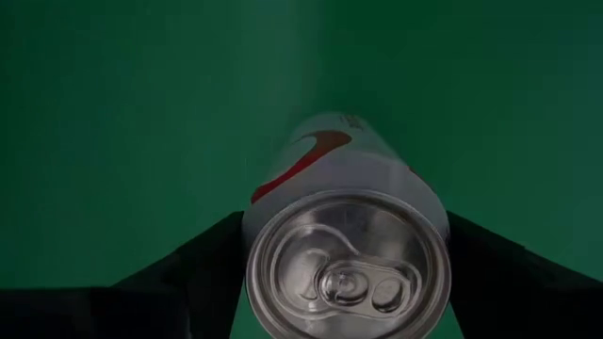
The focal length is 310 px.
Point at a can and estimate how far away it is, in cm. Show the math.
Location: (346, 220)
Edges: (243, 226), (448, 226)
Apparent size = 448 - 243 = 205 px
Physical size ~ 5.7 cm
Depth = focal length * physical size / apparent size = 310 * 5.7 / 205 = 8.6 cm
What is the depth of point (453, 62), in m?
0.179
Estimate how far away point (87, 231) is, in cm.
21.8
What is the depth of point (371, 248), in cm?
8.3
